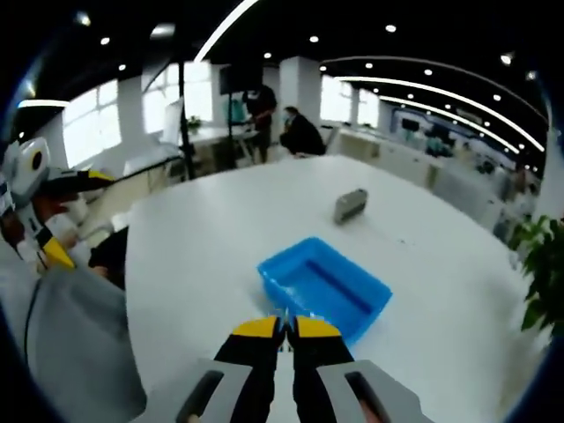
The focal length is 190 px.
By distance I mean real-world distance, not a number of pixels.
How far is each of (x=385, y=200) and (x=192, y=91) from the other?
4030 millimetres

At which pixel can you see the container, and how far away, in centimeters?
(325, 287), 29.4 centimeters

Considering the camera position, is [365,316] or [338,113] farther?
[338,113]

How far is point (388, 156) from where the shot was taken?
6.900 feet

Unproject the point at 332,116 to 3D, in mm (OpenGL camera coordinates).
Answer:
(1263, 2812, -4239)

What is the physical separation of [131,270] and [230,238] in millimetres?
240

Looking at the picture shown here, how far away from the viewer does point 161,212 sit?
0.474 m

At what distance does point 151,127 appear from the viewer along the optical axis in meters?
2.679

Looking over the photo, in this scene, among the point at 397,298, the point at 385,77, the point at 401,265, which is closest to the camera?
the point at 397,298

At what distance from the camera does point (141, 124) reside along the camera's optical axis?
2.527m

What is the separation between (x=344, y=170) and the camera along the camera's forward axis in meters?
0.832

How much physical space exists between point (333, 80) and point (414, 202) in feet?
15.583

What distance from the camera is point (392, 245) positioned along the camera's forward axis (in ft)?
1.286

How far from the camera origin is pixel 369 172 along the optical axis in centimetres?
84.7

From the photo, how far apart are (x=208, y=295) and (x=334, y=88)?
17.137ft

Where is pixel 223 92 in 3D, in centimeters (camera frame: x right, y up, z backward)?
(-60.0, 128.1, -143.7)

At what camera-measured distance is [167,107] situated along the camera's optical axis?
720 mm

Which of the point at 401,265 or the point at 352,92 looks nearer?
the point at 401,265
